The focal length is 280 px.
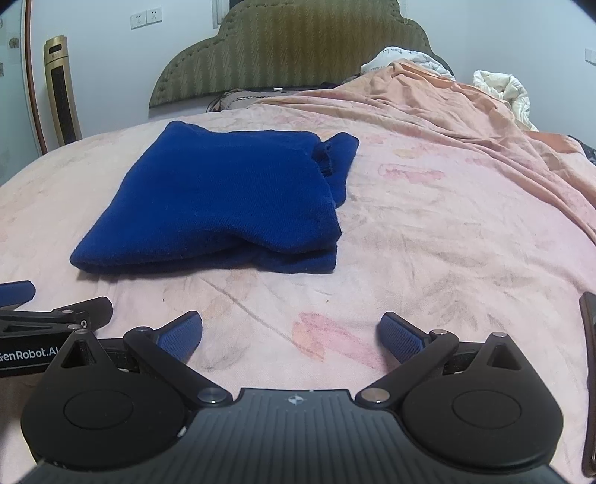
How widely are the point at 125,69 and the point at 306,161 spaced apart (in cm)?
151.8

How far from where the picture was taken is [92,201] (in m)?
0.283

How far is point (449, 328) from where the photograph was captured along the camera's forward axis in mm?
137

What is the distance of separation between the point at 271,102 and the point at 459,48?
2.010 meters

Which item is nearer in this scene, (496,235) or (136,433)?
(136,433)

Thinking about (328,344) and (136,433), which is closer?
(136,433)

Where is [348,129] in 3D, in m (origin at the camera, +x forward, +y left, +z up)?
(0.447, -0.094, 0.210)

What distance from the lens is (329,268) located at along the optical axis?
0.179 m

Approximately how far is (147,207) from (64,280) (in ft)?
0.335

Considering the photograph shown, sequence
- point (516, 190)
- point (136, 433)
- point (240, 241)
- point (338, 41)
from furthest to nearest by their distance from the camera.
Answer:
point (338, 41)
point (516, 190)
point (240, 241)
point (136, 433)

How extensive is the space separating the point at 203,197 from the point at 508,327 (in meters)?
0.234

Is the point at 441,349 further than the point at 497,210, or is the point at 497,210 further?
the point at 497,210

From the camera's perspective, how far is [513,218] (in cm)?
22.7

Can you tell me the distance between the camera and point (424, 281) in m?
0.165

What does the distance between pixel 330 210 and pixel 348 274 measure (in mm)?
42

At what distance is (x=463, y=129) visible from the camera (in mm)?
413

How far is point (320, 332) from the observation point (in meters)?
0.143

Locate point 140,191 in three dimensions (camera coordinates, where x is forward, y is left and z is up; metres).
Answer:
(0.209, 0.134, 0.050)

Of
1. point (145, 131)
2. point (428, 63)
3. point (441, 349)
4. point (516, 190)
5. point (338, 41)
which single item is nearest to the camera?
point (441, 349)

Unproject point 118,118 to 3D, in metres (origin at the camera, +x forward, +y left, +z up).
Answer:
(1.190, 0.990, 0.734)

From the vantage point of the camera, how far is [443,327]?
0.138 meters

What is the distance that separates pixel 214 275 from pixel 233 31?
152.1 cm

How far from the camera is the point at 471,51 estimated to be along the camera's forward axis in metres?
1.431
